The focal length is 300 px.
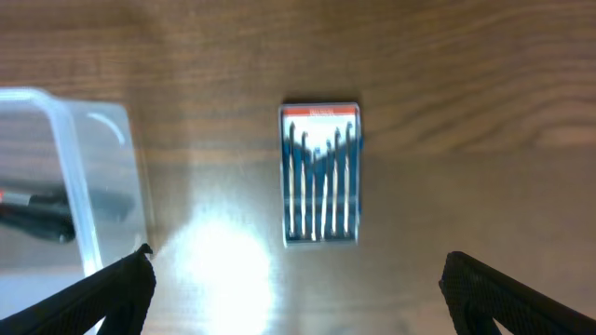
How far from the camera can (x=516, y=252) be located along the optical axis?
0.31m

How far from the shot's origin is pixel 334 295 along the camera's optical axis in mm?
314

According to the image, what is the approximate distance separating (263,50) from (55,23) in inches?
6.98

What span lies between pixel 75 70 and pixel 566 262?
51.0 cm

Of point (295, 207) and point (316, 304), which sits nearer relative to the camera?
point (295, 207)

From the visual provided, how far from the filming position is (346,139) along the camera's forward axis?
0.898 feet

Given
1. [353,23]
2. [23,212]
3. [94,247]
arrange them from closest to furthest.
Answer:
[94,247] < [353,23] < [23,212]

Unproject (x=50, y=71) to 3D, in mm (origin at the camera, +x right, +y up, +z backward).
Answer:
(-215, 83, -262)

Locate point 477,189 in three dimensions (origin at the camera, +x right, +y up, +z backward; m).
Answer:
(0.176, -0.023, -0.291)

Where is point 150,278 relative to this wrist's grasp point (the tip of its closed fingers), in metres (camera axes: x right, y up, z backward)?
(-0.047, -0.002, -0.003)

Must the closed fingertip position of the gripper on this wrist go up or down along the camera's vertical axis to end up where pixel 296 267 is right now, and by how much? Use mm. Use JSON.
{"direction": "down", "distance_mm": 68}

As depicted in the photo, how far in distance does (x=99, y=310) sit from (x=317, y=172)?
0.715 ft

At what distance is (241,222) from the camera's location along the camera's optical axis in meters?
0.29

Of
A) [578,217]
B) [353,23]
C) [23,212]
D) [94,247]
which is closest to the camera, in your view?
[94,247]

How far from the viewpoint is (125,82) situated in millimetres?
266

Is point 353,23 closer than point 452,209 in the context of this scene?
Yes

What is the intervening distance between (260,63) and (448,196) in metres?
0.22

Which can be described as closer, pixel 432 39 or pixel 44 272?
pixel 432 39

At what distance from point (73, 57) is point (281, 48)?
18.2cm

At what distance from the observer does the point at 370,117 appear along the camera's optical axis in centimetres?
27.5

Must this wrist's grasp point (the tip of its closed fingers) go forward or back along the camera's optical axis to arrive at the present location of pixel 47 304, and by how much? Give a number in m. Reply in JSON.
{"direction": "back", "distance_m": 0.031}

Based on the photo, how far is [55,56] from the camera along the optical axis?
260 mm

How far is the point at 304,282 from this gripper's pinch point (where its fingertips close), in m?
0.23

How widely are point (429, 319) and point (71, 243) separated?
379 millimetres

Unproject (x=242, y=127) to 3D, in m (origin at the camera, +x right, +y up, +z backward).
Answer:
(-0.048, 0.036, -0.275)

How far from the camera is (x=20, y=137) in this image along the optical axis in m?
0.27

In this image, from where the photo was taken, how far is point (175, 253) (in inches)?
11.88
